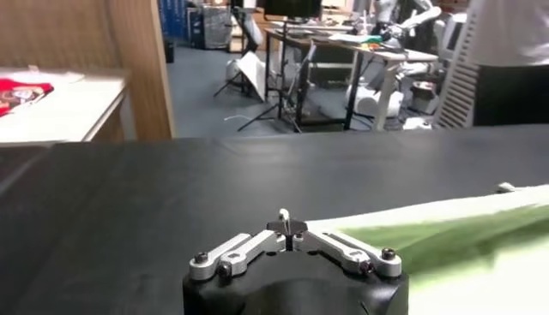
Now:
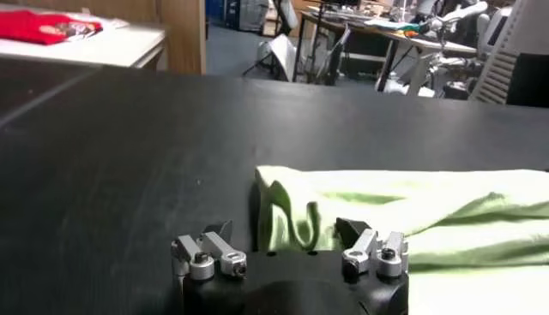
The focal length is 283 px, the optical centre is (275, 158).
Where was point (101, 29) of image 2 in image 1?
[52, 89]
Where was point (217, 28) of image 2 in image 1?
[183, 49]
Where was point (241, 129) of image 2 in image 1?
[214, 217]
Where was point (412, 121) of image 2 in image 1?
[392, 168]
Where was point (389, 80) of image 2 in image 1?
[359, 88]
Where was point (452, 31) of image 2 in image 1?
[411, 35]
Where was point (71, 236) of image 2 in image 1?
out of view
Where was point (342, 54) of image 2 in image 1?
[310, 65]
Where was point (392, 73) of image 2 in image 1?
[361, 78]
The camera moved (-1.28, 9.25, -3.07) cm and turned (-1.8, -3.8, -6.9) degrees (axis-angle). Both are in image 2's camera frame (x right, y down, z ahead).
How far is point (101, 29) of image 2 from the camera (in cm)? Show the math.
Match in image 1: (52, 89)
Lens distortion: small
Without the rotation = (52, 89) rotated by (1.8, 3.8, 6.9) degrees = (89, 59)
Disparity in y = 59 - 29 = 30 px
Pixels from centre = 59 - 158 = -99 px
Depth = (focal length * move down - pixels from centre * move ahead) / disparity = (283 * 9.25 - (-99) * (-3.07)) / 30 = (2617.75 - 303.93) / 30 = 2313.82 / 30 = 77.1 cm
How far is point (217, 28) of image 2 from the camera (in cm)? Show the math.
Match in image 1: (183, 49)
Lens distortion: small
Without the rotation = (183, 49) rotated by (1.8, 3.8, 6.9) degrees = (216, 32)
Disparity in y = 32 - 28 = 4 px, too small to triangulate
Estimated depth ~ 576.1 cm
